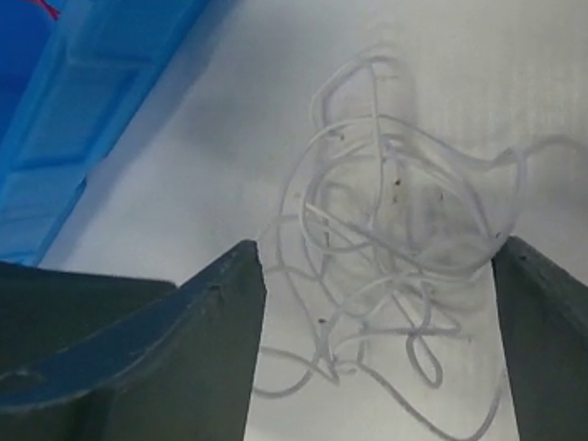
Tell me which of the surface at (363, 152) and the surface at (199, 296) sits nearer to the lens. The surface at (199, 296).
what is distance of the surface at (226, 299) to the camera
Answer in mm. About 117 mm.
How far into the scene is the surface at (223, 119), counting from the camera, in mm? About 256 mm.
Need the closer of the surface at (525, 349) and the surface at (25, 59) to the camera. The surface at (525, 349).
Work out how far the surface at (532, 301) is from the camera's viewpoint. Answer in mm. About 109 mm.
